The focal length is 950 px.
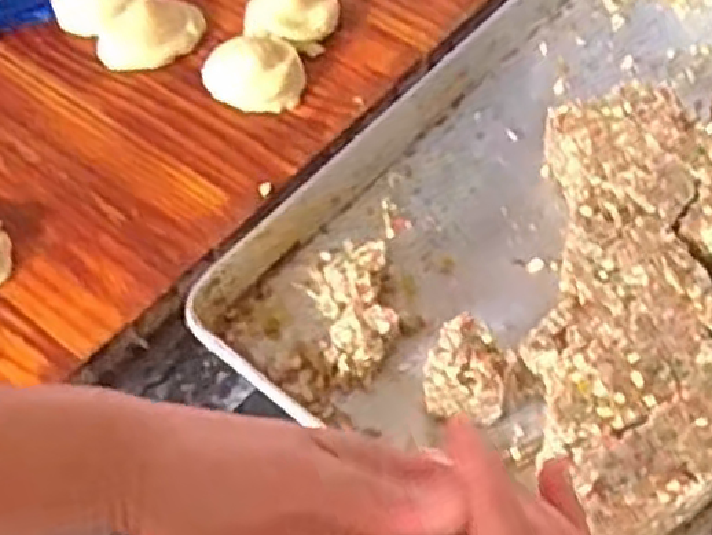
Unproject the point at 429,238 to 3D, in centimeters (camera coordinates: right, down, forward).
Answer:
(5.9, -2.3, 75.0)

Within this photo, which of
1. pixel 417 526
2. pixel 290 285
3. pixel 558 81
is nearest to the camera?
pixel 417 526

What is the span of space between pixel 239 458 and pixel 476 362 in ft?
1.09

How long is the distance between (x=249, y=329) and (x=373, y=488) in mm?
438

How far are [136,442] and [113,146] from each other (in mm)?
526

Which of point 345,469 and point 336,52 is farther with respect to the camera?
point 336,52

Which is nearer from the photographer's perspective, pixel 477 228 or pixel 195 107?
pixel 477 228

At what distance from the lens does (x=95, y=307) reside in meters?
0.72

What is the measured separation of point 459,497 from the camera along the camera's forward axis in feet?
0.93

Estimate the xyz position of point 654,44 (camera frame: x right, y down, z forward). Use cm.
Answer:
(27.2, -20.3, 84.1)

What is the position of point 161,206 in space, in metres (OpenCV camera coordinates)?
(-0.151, -0.047, 0.773)

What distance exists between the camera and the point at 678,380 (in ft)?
1.96

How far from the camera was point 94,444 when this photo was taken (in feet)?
1.07

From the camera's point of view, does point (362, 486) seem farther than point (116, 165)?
No

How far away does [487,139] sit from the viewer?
30.99 inches

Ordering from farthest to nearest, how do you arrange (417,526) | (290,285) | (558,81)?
(558,81)
(290,285)
(417,526)

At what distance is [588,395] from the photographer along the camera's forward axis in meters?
0.59

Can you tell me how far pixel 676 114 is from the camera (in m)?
0.72

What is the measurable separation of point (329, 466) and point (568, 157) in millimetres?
483

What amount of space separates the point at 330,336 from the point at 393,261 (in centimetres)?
9.0

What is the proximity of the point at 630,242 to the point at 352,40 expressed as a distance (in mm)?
332

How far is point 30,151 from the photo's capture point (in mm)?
828

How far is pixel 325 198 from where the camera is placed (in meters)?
0.75
